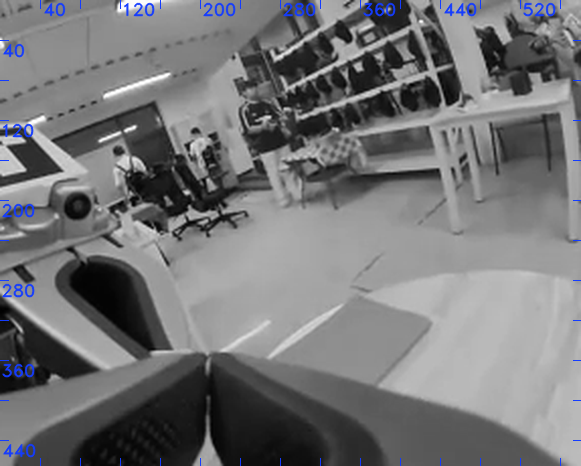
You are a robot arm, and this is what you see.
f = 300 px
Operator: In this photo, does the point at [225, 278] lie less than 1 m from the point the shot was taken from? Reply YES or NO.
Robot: NO
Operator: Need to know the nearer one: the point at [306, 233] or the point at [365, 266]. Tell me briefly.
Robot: It looks like the point at [365, 266] is nearer.
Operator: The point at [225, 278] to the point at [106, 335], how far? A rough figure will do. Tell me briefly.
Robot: Close to 2.6 m.
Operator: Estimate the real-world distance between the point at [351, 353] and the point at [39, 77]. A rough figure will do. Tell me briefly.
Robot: approx 4.7 m
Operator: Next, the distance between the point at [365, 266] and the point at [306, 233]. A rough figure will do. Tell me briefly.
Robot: That's roughly 0.9 m.
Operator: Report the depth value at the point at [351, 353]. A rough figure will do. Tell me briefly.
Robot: It's roughly 0.5 m from the lens.
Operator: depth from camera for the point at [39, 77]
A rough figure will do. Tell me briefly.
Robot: It's about 2.8 m away.
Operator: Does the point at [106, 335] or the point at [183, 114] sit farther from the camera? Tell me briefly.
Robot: It would be the point at [183, 114].
